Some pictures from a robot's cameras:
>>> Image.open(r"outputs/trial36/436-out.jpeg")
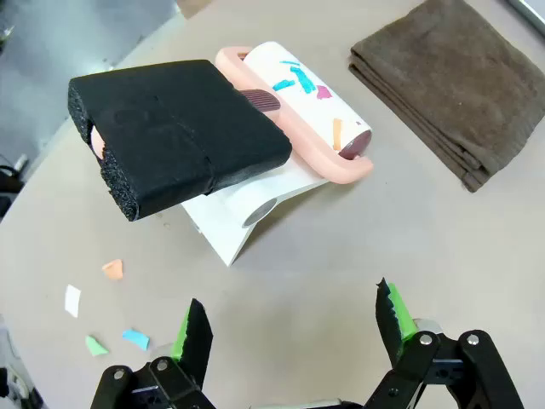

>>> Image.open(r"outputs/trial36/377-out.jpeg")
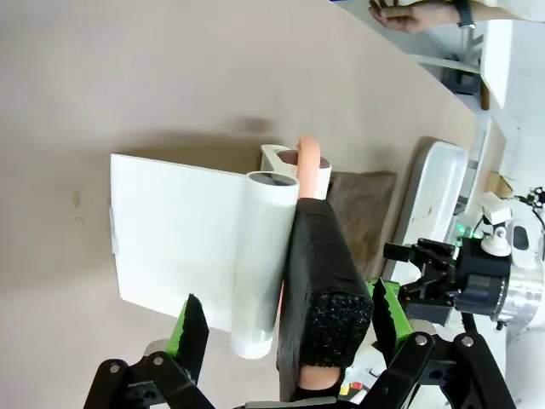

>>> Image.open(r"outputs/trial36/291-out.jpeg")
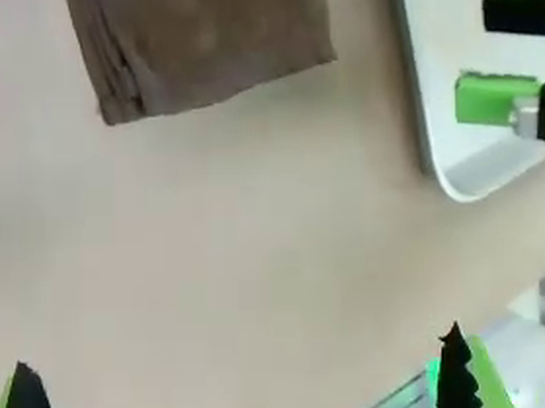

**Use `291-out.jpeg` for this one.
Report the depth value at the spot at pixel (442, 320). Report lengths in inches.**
~23.4 inches

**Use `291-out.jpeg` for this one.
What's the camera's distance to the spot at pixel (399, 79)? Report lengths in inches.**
~20.5 inches

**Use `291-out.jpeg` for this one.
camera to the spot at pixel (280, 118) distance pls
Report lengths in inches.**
~17.9 inches

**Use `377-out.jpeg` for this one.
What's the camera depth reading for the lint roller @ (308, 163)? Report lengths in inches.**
~7.3 inches

